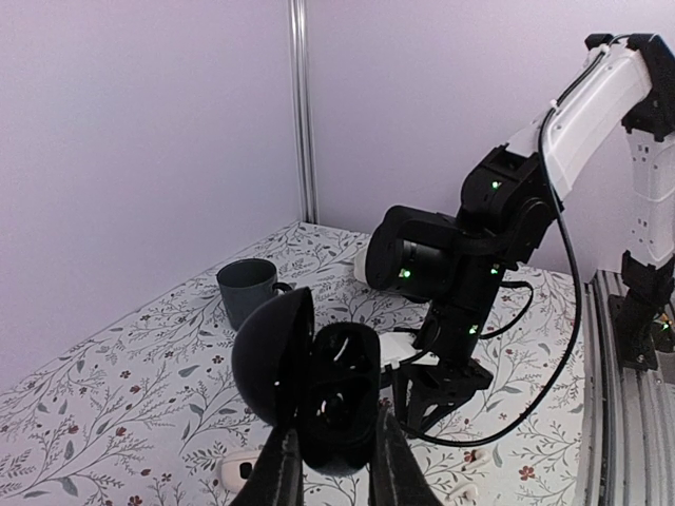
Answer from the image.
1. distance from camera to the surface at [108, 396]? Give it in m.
Somewhere near 0.392 metres.
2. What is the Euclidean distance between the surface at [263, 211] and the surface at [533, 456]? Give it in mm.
roughly 732 millimetres
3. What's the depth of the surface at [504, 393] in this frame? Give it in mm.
That's 384 millimetres.
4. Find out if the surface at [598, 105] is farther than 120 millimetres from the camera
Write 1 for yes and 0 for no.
1
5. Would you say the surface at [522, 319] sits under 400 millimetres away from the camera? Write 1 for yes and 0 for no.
0
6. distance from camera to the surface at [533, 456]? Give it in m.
Estimated at 0.296 metres.
